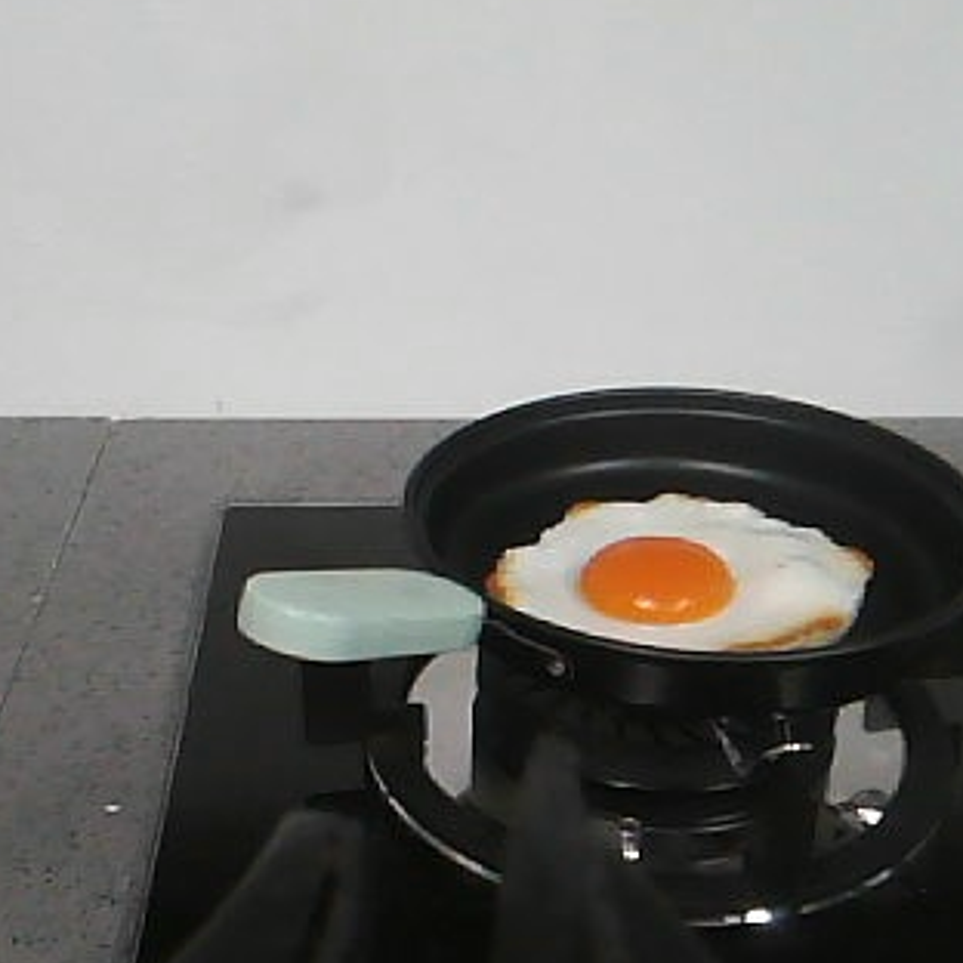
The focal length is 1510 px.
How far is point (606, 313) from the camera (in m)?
0.69
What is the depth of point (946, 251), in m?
0.68
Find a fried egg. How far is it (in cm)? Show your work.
Pixel: (680, 572)
Opposite edges: (519, 546), (860, 600)
Size in the image = √((860 − 519)² + (600 − 546)²) = 345 px
Real size ≈ 9.8 cm
Distance from the camera = focal length × real size / size in the image = 1510 × 9.8 / 345 = 42.9 cm
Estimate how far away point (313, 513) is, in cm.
61.5
